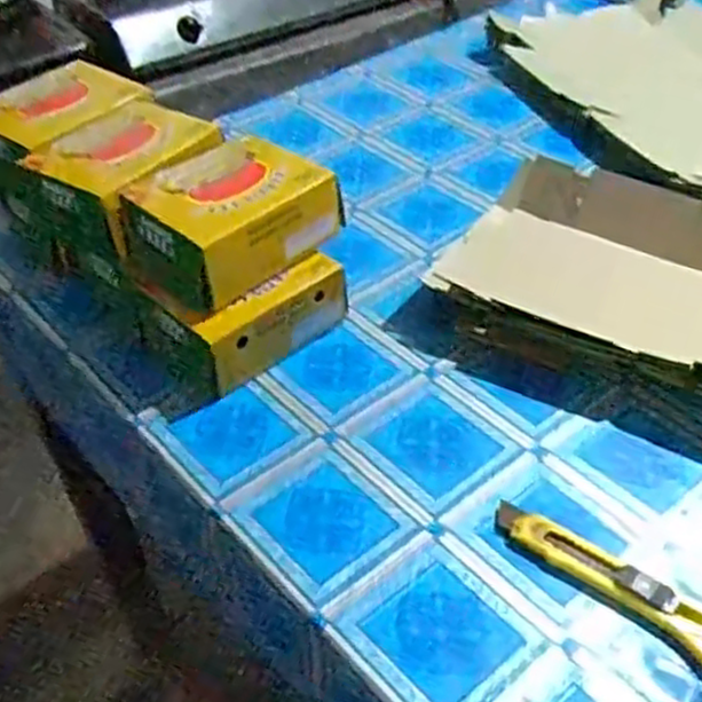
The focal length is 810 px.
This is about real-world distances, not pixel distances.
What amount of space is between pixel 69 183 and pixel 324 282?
0.190m

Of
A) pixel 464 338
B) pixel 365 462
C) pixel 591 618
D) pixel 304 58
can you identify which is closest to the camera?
pixel 591 618

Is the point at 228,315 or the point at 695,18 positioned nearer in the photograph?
the point at 228,315

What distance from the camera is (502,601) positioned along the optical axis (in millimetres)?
442

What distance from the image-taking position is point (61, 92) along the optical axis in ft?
2.176

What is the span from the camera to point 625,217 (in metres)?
0.668

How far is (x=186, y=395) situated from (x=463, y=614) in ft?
0.823

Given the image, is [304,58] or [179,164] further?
[304,58]

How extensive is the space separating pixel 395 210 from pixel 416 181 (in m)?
0.051

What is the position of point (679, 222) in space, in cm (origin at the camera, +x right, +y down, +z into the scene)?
(26.0, -10.0, 65.6)

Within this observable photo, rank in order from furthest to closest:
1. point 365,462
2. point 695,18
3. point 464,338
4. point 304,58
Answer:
point 304,58
point 695,18
point 464,338
point 365,462

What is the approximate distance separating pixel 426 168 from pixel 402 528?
406 mm

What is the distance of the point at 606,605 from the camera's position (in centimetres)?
43.0

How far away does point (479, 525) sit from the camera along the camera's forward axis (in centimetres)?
47.9

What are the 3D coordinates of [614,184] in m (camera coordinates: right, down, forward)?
(0.210, -0.130, 0.666)

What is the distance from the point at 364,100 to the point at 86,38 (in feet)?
2.946

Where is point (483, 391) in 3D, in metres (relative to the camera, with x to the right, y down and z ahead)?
(0.093, 0.029, 0.567)

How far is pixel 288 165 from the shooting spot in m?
0.584

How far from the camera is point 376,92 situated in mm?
887

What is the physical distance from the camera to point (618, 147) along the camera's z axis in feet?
2.440

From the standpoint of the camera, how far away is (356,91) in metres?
0.894

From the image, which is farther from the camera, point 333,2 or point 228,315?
point 333,2

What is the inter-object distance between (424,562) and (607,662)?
114mm
